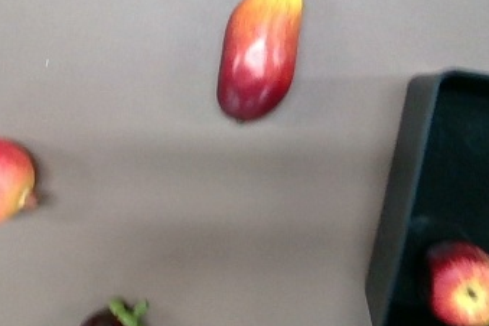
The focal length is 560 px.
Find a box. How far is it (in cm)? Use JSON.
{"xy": [398, 202], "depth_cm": 46.0}
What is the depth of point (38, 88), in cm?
52.9
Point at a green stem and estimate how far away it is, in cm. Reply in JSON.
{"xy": [133, 320], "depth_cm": 53.3}
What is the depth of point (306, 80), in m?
0.510
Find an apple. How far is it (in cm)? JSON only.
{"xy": [466, 284], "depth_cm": 47.7}
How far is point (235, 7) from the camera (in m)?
0.482
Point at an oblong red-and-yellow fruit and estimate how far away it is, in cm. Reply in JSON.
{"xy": [258, 51], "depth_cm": 45.6}
